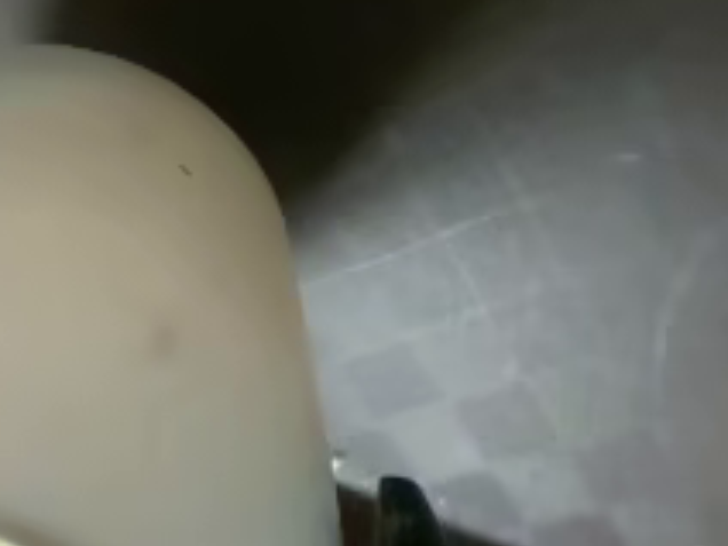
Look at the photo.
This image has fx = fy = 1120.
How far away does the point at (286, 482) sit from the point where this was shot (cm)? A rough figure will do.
9 centimetres.
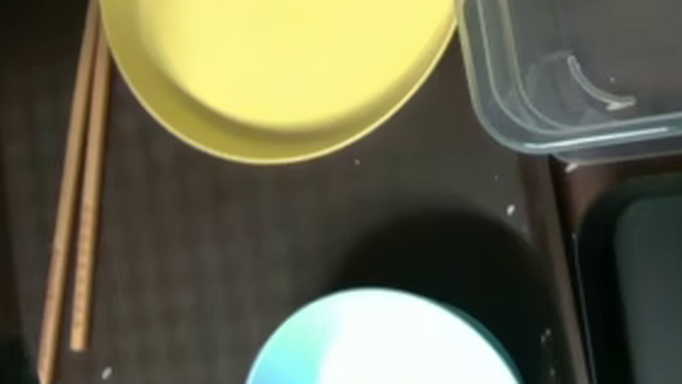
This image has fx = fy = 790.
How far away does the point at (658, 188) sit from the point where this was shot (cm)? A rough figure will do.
30 centimetres.
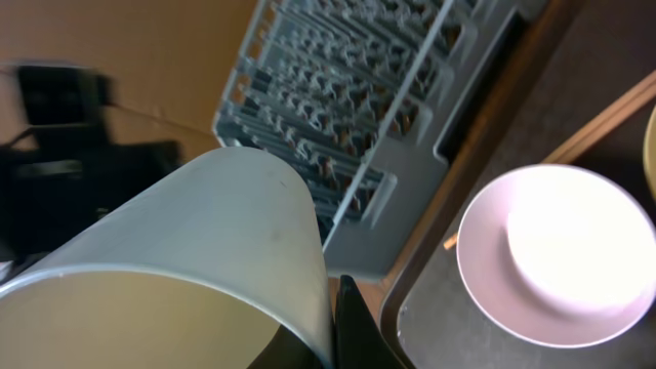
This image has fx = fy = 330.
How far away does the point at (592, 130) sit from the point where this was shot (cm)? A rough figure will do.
25 centimetres.
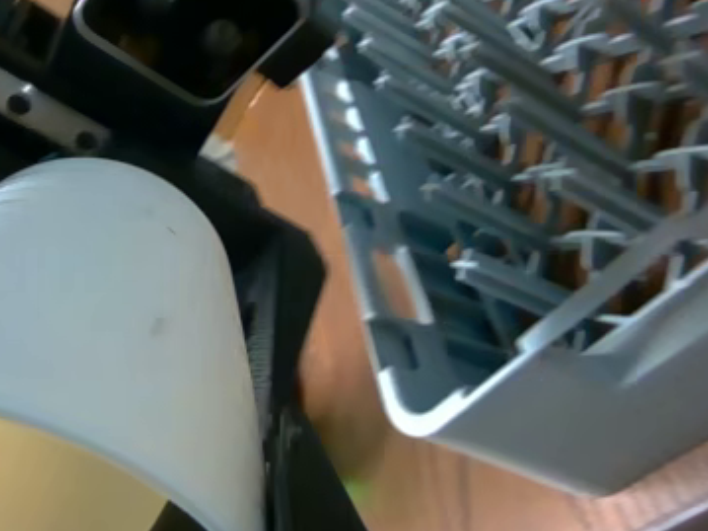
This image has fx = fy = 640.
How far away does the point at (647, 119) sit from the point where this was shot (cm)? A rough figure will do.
33 centimetres.
